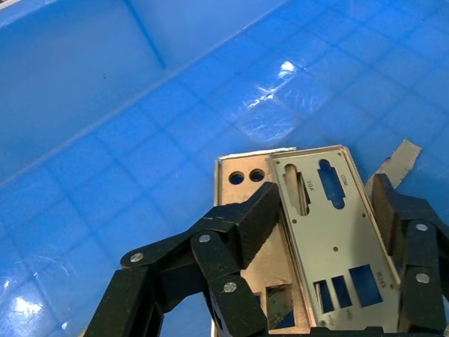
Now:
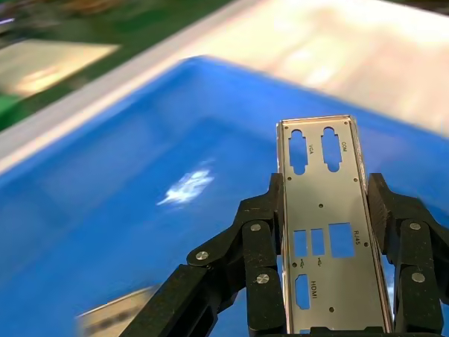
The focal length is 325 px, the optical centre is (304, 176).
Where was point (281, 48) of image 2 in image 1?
out of view
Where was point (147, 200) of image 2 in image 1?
[273, 56]
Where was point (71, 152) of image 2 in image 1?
out of view
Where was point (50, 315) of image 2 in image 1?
[153, 173]
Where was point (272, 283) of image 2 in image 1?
on the gripper
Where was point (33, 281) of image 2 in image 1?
[137, 131]
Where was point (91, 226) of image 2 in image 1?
[204, 78]
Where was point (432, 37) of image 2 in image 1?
out of view
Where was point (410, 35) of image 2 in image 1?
out of view
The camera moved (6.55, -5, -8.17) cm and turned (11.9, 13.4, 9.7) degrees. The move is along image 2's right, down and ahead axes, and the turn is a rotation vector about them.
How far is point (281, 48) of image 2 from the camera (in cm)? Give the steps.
Match in image 1: out of view, so can't triangulate
Depth by eye ≈ 51.3 cm
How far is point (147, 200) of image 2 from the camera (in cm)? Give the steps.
Match in image 1: (273, 56)
Lens distortion: small
Without the rotation = (273, 56) rotated by (-11.9, -13.4, -9.7) degrees = (182, 137)
Disparity in y = 137 - 200 = -63 px
Pixels from centre = 137 - 176 = -39 px
Depth = (focal length × move down - pixels from centre × move ahead) / disparity = (325 × (-5) - (-39) × (-8.17)) / (-63) = (-1625 - 318.63) / (-63) = -1943.63 / (-63) = 30.9 cm
